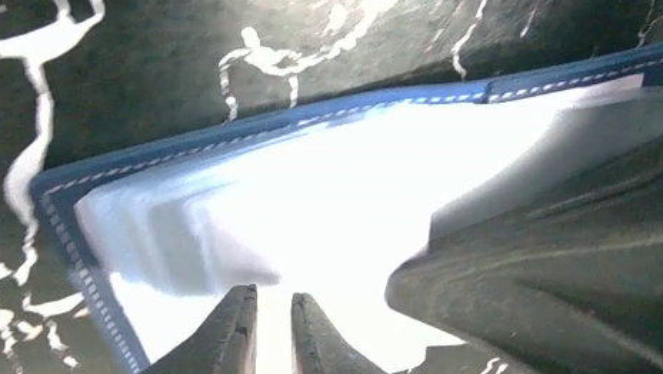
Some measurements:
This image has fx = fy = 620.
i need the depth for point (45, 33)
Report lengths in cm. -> 10.9 cm
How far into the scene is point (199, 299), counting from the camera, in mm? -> 156 mm
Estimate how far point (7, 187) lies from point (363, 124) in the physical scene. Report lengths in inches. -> 3.1 in
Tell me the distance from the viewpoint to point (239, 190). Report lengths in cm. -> 13.7 cm
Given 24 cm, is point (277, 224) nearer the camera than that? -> Yes
